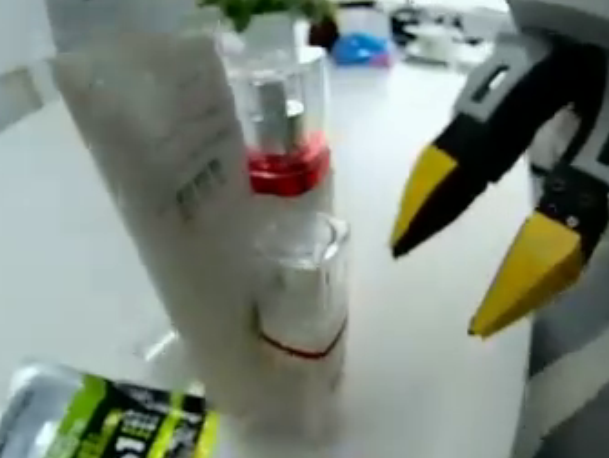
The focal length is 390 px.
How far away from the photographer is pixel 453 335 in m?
0.23

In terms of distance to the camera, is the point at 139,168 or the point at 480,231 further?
the point at 480,231

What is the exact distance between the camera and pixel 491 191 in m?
0.37

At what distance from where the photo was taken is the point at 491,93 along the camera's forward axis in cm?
14.6

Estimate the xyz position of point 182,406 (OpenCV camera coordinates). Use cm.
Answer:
(-6.7, 9.8, 19.0)

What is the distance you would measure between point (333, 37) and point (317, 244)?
942 mm

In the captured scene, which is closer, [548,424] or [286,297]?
[286,297]

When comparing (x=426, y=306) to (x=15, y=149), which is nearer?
(x=426, y=306)

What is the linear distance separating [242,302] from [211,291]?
16 mm

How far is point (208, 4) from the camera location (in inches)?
33.21

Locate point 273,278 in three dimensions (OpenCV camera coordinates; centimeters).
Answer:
(-0.9, 1.5, 11.7)

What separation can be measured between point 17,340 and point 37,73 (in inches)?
106.98

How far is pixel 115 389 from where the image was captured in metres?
0.20

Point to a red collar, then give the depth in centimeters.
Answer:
(289, 171), 13.9 centimeters

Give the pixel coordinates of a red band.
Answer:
(302,349)

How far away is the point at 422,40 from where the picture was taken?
0.94 metres

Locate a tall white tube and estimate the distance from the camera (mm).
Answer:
[160, 204], 91 mm

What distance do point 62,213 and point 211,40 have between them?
372 mm

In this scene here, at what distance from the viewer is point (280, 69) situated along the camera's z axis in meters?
0.13

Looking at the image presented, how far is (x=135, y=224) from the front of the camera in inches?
3.54
